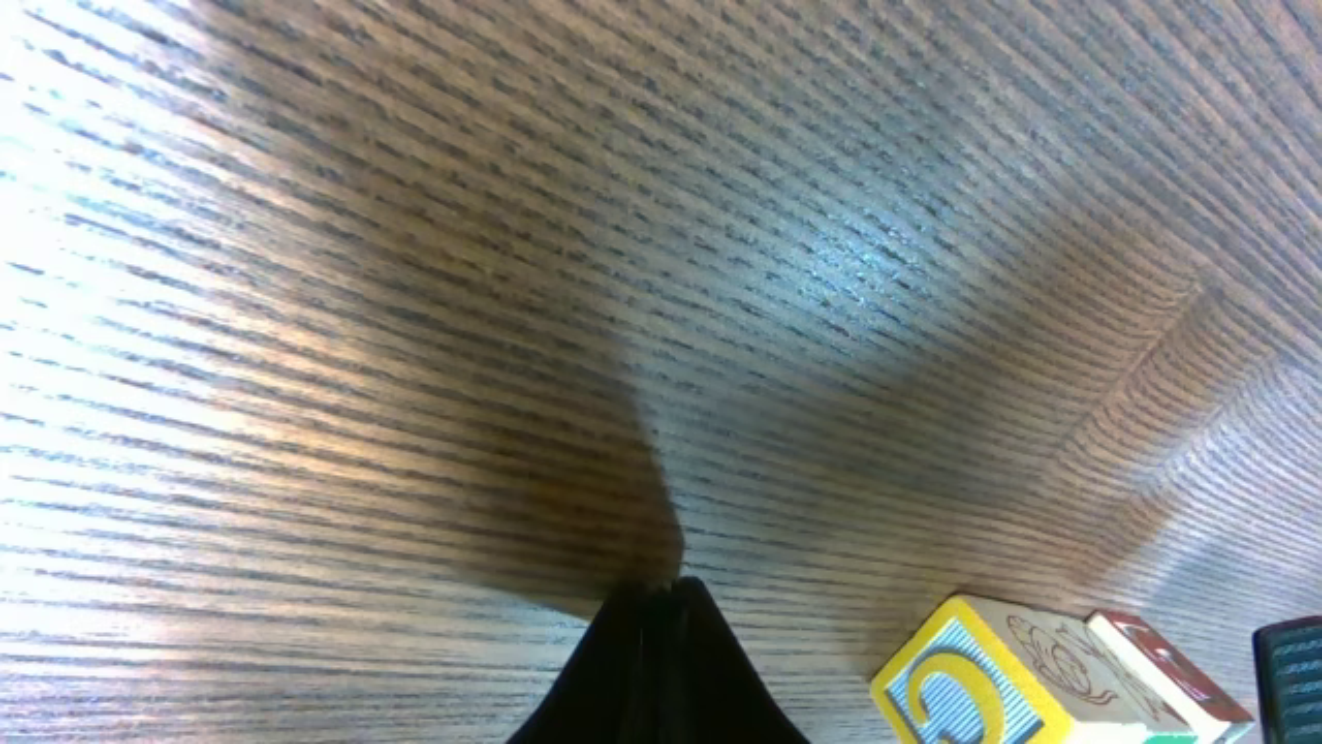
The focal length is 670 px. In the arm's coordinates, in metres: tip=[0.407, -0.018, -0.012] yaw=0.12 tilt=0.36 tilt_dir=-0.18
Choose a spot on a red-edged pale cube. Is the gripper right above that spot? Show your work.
Red-edged pale cube: at (1157, 672)
Where the gripper would land: (648, 590)
Offset right in the picture ≈ 0.110 m
Offset up in the picture ≈ -0.050 m
Picture right, in the arm's axes = (cos(yaw), sin(yaw)) = (cos(0.12), sin(0.12)) = (0.993, 0.120)
Picture up, in the arm's axes = (-sin(yaw), cos(yaw)) = (-0.120, 0.993)
Move = offset right · picture right + offset up · picture up = 0.110 · (0.993, 0.120) + (-0.050) · (-0.120, 0.993) = (0.115, -0.036) m
Target = tip + move = (0.407, -0.018) + (0.115, -0.036) = (0.522, -0.054) m
Distance to move = √(0.115² + (-0.036)²) = 0.121 m
Lined up (within 0.02 m)? 0.121 ≥ 0.02, so no
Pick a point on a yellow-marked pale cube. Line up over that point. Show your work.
Yellow-marked pale cube: at (959, 683)
Where the gripper would land: (648, 590)
Offset right in the picture ≈ 0.056 m
Offset up in the picture ≈ -0.033 m
Picture right, in the arm's axes = (cos(yaw), sin(yaw)) = (cos(0.12), sin(0.12)) = (0.993, 0.120)
Picture up, in the arm's axes = (-sin(yaw), cos(yaw)) = (-0.120, 0.993)
Move = offset right · picture right + offset up · picture up = 0.056 · (0.993, 0.120) + (-0.033) · (-0.120, 0.993) = (0.060, -0.026) m
Target = tip + move = (0.407, -0.018) + (0.060, -0.026) = (0.467, -0.044) m
Distance to move = √(0.060² + (-0.026)²) = 0.065 m
Already lined up (within 0.02 m)? 0.065 ≥ 0.02, so no
